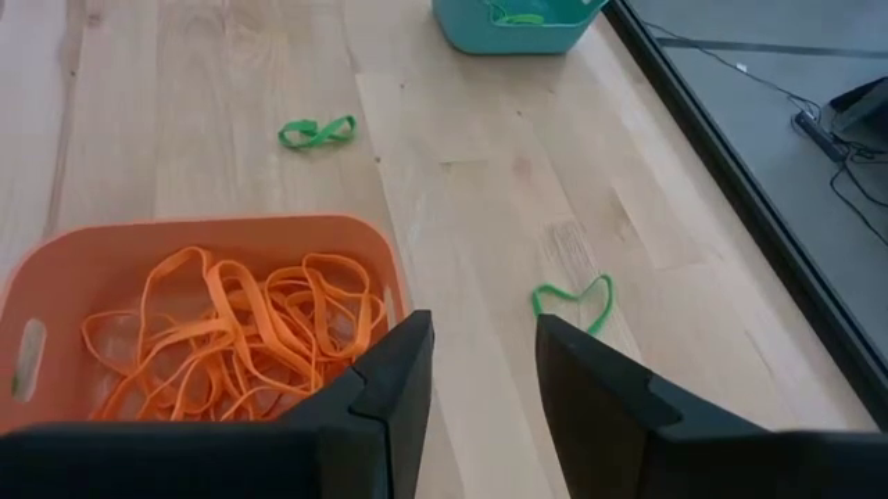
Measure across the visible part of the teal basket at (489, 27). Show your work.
True size ~ 13.5 cm
Edge pixels: (441, 27), (587, 27)
Size in the image = 587 - 441 = 146 px
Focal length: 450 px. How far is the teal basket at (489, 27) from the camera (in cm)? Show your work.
Distance = focal length * true size / size in the image = 450 * 13.5 / 146 = 41.6 cm
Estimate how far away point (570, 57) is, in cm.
44.8
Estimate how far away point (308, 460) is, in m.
0.035
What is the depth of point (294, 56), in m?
0.358
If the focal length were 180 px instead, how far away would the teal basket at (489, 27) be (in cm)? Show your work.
Distance = focal length * true size / size in the image = 180 * 13.5 / 146 = 16.6 cm
